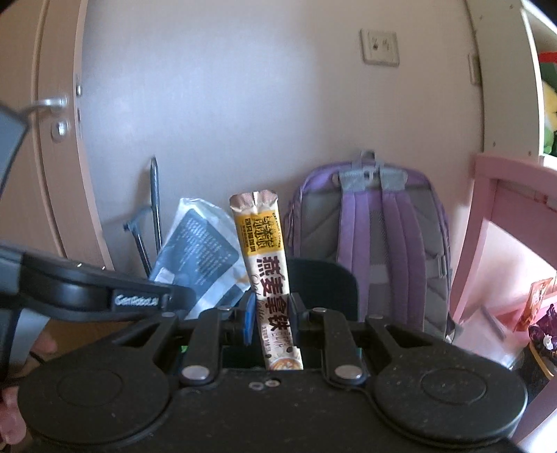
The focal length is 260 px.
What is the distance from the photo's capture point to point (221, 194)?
57.7 centimetres

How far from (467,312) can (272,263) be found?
855 millimetres

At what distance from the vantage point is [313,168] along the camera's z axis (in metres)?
0.541

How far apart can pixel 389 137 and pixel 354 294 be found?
402mm

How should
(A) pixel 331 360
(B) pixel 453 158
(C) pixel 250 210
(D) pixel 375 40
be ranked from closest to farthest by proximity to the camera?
(A) pixel 331 360
(C) pixel 250 210
(D) pixel 375 40
(B) pixel 453 158

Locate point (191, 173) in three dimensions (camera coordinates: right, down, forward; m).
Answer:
(-0.190, -0.145, 0.561)

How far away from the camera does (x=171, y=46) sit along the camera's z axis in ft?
1.436

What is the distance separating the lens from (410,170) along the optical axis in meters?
0.462

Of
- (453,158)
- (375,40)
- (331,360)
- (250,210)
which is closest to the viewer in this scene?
(331,360)

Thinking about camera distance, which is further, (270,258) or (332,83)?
(332,83)

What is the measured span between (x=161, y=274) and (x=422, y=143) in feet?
1.904

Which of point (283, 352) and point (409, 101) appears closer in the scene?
point (283, 352)

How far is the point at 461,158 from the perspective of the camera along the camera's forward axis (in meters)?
0.493

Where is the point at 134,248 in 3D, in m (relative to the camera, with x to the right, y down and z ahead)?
(-0.389, 0.032, 0.646)

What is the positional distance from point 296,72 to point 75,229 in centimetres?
62.9

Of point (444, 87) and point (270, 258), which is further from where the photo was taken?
point (444, 87)

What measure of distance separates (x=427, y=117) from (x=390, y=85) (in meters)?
0.114

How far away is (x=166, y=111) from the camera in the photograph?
504 millimetres

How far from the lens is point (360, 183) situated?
46.4 centimetres

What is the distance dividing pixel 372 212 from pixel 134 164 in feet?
1.810

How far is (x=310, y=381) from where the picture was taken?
5.5cm

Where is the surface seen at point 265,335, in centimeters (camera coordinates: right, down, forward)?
(-0.5, 5.1, 12.9)

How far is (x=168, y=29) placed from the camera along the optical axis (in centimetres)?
41.9
